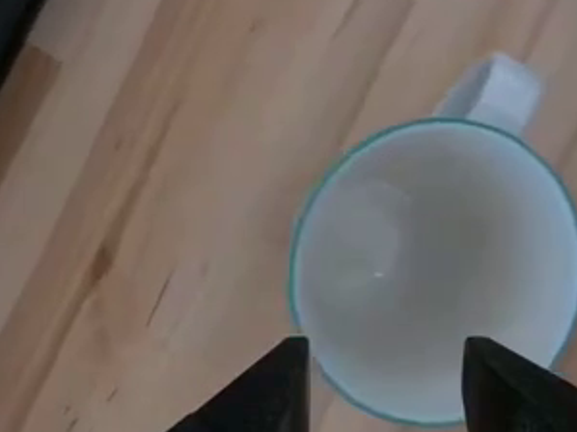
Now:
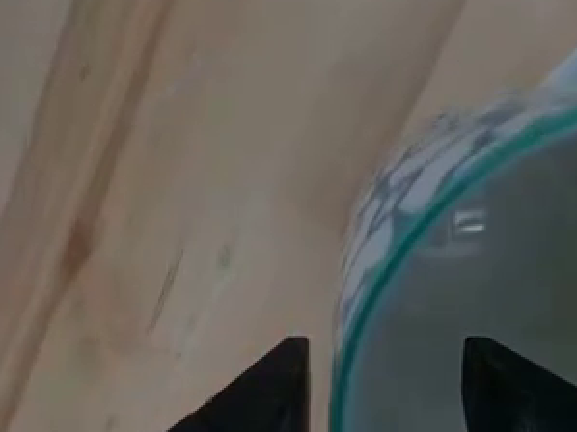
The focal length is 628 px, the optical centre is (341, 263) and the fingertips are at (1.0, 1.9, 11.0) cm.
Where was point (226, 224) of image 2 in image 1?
[206, 247]
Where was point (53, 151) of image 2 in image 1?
[91, 197]
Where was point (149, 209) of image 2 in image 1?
[154, 237]
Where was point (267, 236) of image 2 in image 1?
[233, 255]
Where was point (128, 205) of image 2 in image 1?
[139, 234]
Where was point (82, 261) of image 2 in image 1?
[103, 273]
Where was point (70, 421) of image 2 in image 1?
[82, 393]
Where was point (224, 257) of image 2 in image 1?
[203, 269]
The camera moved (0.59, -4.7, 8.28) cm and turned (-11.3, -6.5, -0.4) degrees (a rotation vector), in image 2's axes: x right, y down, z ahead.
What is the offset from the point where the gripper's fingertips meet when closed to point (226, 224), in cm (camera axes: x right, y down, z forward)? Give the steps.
Match in image 1: (206, 247)
Lens distortion: small
Corrected for the turn = (206, 247) rotated by (11.3, 6.5, 0.4) degrees = (277, 121)
Shift in y = 121 - 224 = -103 px
Pixels from centre = 121 - 263 = -142 px
Depth = (focal length · move down - pixels from centre · move ahead) / shift = (628 · (-4.7) - (-142) · 8.28) / (-103) = (-2951.6 - (-1175.76)) / (-103) = -1775.84 / (-103) = 17.2 cm
Right of the camera = (x - centre x) · depth / focal length = (226 - 341) · 17.2 / 628 = -3.1 cm
Down from the camera = (y - centre y) · depth / focal length = (224 - 263) · 17.2 / 628 = -1.1 cm
Offset = (right, down, depth) - fingertips = (-3.1, -1.1, 17.2) - (1.0, 1.9, 11.0) = (-4.1, -3.0, 6.2) cm
Is that point where the fingertips would close? no
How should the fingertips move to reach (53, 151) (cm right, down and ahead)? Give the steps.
Match in image 1: (91, 197)
Lens distortion: small
Corrected for the turn = (91, 197) rotated by (11.3, 6.5, 0.4) degrees = (163, 71)
Shift in x = 163 - 53 = 110 px
Pixels from centre = 163 - 341 = -178 px
Depth = (focal length · move right - pixels from centre · move ahead) / shift = (628 · 0.59 - (-178) · 8.28) / 110 = (370.52 - (-1473.84)) / 110 = 1844.36 / 110 = 16.8 cm
Right of the camera = (x - centre x) · depth / focal length = (53 - 341) · 16.8 / 628 = -7.7 cm
Down from the camera = (y - centre y) · depth / focal length = (151 - 263) · 16.8 / 628 = -3.0 cm
Offset = (right, down, depth) - fingertips = (-7.7, -3.0, 16.8) - (1.0, 1.9, 11.0) = (-8.7, -4.9, 5.8) cm
Is that point where the fingertips would close? no
